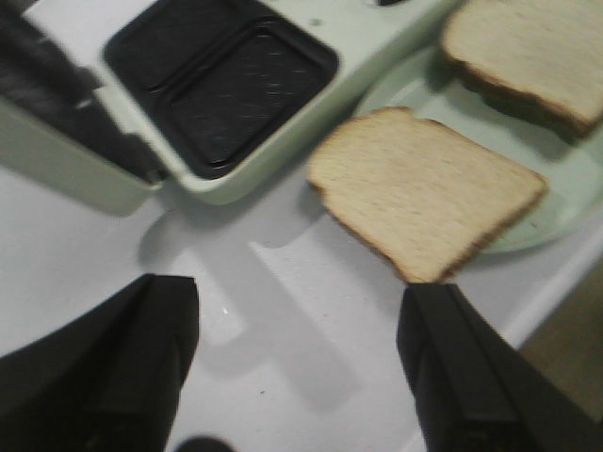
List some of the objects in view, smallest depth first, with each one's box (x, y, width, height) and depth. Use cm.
1. bread slice: [307, 107, 239, 175], 30.6 cm
2. bread slice: [441, 0, 162, 137], 31.0 cm
3. sandwich maker: [0, 0, 457, 215], 37.5 cm
4. light green plate: [356, 47, 247, 205], 37.7 cm

